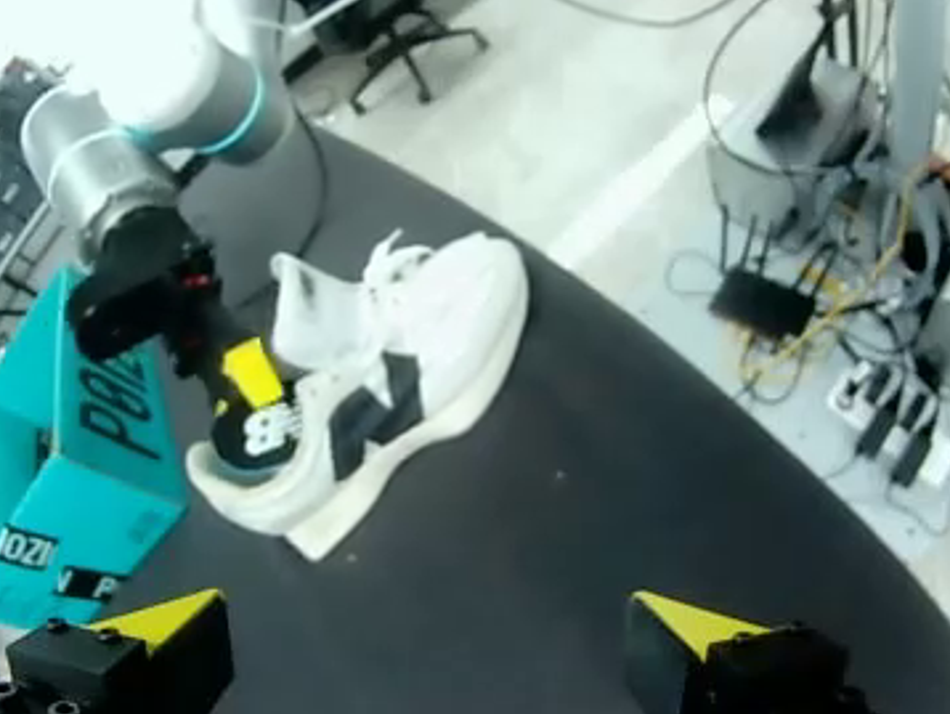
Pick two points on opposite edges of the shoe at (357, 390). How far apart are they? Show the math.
Physical size ≈ 24.3 cm
Edge pixels: (291, 540), (422, 247)
Size in the image = √((422 − 291)² + (540 − 247)²) = 321 px
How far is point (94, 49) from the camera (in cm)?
215.1
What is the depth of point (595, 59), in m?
1.729
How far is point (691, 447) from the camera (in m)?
0.321
